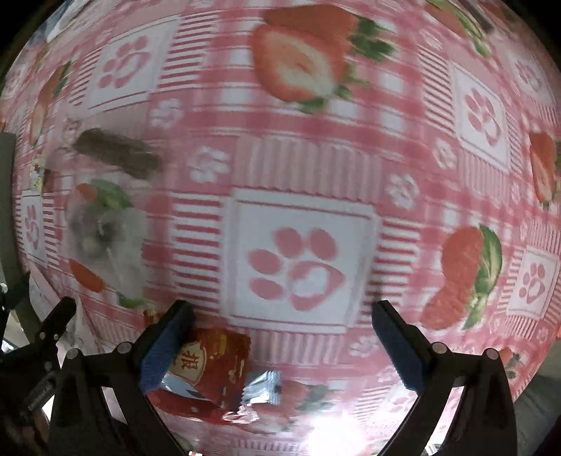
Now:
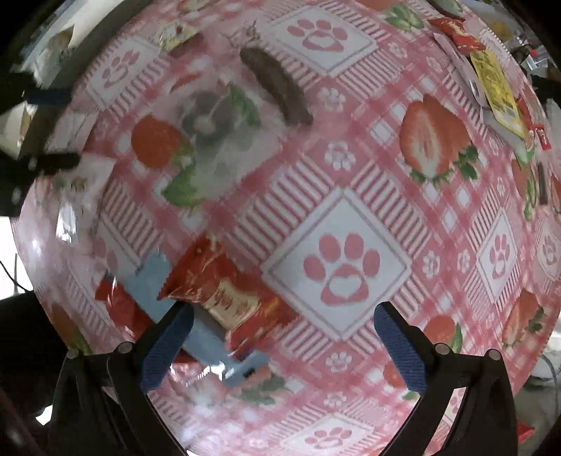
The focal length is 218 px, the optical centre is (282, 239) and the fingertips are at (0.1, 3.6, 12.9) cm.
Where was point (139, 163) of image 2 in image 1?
[92, 292]
